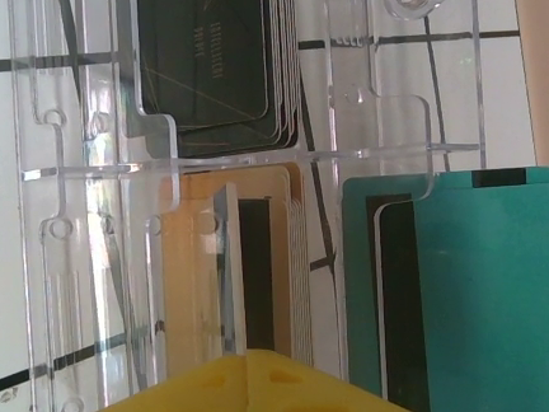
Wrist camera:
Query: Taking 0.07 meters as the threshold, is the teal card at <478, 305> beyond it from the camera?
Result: yep
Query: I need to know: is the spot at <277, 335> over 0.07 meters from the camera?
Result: yep
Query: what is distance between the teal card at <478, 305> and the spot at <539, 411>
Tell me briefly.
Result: ~0.029 meters
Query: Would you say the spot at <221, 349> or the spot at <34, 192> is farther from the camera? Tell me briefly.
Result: The spot at <34, 192> is farther.
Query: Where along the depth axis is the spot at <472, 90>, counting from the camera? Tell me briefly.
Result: I'd say 0.309 meters.
